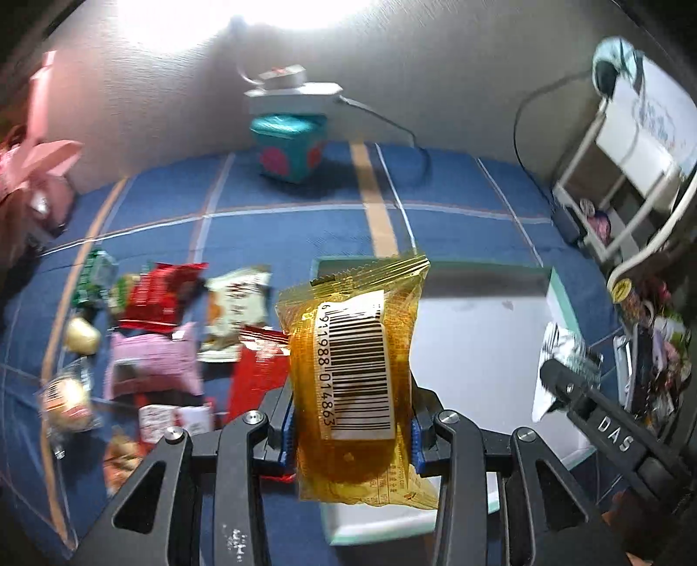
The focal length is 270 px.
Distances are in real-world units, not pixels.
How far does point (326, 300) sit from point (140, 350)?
182 millimetres

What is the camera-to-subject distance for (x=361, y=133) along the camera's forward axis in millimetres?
381

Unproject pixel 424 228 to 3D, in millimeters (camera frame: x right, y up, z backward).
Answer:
(92, 84, -303)

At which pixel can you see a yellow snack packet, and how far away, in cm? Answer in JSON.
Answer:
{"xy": [354, 344], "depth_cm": 8.8}

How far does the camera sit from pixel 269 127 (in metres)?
0.259

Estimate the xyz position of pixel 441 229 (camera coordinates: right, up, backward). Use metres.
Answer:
(0.116, 0.086, -0.307)

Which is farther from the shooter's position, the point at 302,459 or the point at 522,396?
the point at 522,396

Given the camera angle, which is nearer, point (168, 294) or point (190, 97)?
point (168, 294)

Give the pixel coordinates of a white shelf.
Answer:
(632, 174)

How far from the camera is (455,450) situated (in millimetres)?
63

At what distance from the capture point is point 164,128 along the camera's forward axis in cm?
28.6

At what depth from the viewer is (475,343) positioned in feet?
0.782

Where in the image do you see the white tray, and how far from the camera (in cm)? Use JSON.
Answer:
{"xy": [479, 339], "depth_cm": 24.1}

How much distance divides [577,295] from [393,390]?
0.385m

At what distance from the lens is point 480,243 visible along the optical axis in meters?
0.305

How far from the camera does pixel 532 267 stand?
0.865ft

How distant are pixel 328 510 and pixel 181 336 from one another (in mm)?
184

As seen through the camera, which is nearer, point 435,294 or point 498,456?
point 498,456

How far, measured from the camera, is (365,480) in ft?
0.277

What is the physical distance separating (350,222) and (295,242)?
6.7 cm
